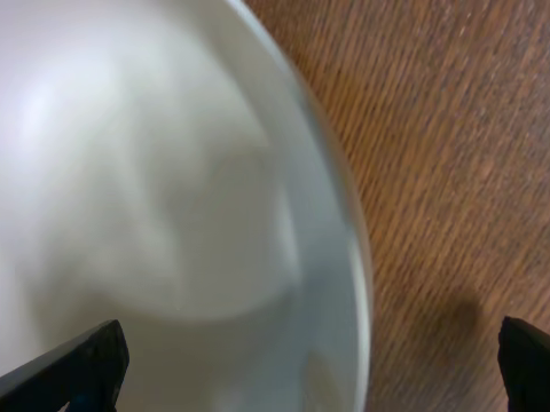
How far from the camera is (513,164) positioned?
0.095 metres

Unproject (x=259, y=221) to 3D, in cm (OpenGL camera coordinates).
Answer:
(-0.5, -0.6, -13.9)

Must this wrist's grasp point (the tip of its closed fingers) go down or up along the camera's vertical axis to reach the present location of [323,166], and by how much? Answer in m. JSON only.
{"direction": "up", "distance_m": 0.047}

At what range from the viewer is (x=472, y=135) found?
9.9 cm

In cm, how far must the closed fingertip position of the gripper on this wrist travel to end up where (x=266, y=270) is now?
5.0

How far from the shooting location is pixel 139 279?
0.575 feet

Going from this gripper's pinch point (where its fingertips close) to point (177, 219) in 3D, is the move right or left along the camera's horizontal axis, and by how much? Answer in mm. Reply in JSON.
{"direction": "left", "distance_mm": 48}

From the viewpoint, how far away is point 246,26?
4.85 inches

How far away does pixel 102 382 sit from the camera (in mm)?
92

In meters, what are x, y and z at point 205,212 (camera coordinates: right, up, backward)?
(-0.027, -0.002, -0.150)

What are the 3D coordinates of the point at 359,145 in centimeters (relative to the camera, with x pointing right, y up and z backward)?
(2.7, 1.9, -11.6)

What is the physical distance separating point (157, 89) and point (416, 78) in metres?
0.095

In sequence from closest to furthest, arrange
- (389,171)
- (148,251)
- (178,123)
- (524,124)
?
1. (524,124)
2. (389,171)
3. (178,123)
4. (148,251)

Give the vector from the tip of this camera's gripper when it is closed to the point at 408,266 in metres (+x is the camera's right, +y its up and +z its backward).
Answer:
(0.035, 0.015, -0.021)

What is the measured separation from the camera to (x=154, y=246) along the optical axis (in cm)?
16.7

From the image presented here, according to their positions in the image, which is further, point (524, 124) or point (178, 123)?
point (178, 123)

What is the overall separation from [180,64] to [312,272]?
0.089m

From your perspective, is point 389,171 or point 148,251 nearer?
point 389,171

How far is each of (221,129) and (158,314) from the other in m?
0.092

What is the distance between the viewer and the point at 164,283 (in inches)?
6.68

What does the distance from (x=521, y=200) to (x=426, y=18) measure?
0.186 ft

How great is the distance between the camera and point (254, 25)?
4.87 inches

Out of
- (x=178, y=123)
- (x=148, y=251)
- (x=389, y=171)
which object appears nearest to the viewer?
(x=389, y=171)

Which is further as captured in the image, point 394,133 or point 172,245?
point 172,245

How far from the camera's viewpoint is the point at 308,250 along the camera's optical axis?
0.131 meters

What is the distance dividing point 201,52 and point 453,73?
0.278 feet
